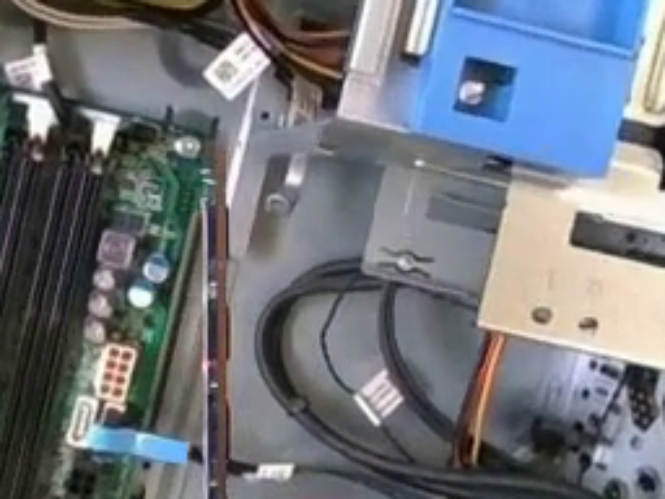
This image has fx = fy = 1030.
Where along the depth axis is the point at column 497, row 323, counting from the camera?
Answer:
approx. 219mm
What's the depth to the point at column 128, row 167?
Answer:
approx. 342mm
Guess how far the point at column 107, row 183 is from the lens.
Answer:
approx. 341mm
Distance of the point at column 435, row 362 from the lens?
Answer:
approx. 376mm
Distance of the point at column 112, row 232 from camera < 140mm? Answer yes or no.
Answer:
no
